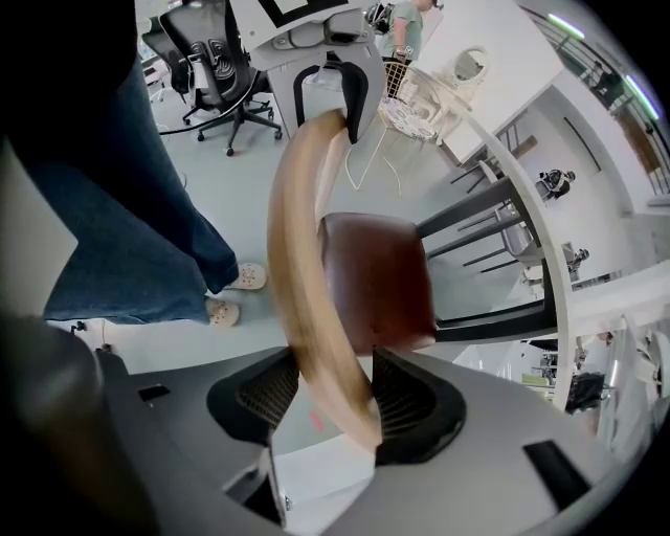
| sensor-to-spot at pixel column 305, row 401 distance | 23.9 in. |
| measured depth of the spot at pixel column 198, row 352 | 21.7 in. |
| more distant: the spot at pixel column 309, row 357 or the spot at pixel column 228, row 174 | The spot at pixel column 228, row 174. |
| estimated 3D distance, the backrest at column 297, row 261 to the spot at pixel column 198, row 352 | 34.8 in. |
